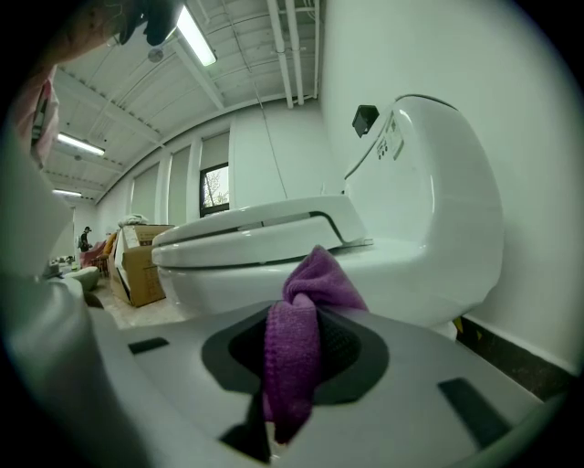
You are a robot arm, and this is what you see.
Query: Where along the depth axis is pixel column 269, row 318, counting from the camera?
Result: Looks like 80 mm.
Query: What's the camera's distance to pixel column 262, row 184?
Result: I'd say 1855 mm.
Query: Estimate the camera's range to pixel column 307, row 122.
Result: 1801 mm, roughly.
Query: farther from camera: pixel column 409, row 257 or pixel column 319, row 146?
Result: Farther: pixel column 319, row 146
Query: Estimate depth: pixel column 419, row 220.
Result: Approximately 124 mm.
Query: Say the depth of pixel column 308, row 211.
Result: Pixel column 308, row 211 sits about 146 mm away.
